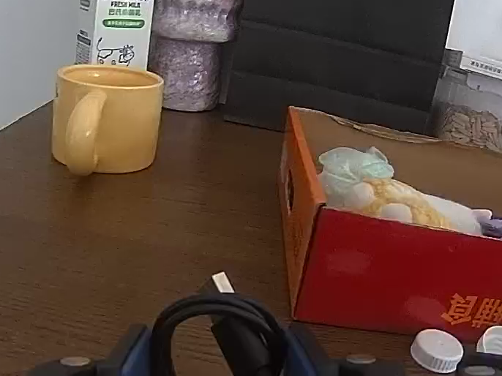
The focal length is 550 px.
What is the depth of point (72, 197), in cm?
40.7
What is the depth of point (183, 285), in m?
0.32
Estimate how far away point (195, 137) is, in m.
0.59
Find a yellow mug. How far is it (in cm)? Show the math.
Location: (106, 108)
Edges: (53, 118), (159, 122)
Apparent span = sqrt((159 - 53)**2 + (122 - 118)**2) = 106 px
Physical span ~ 9.1 cm
Depth = focal length * physical span / apparent span = 550 * 9.1 / 106 = 47.2 cm
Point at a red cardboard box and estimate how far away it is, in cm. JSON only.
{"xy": [358, 270], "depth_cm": 28.2}
